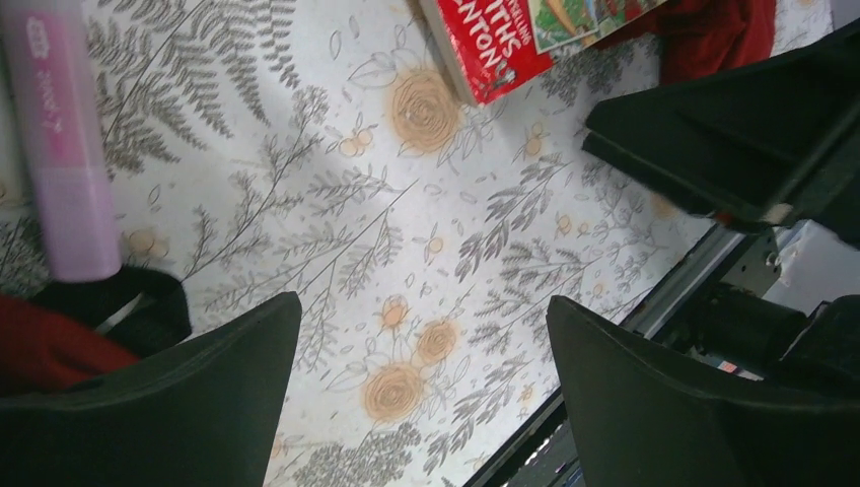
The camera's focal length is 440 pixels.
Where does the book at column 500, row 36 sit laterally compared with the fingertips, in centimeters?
3.6 centimeters right

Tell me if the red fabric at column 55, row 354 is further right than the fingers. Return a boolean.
False

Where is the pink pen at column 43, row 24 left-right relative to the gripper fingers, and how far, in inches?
5.5 inches left

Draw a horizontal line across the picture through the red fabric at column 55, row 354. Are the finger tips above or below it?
Above

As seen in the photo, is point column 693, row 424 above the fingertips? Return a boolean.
False

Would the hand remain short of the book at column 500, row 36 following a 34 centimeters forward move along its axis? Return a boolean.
False

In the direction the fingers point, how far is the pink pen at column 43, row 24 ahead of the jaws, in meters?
0.080 meters

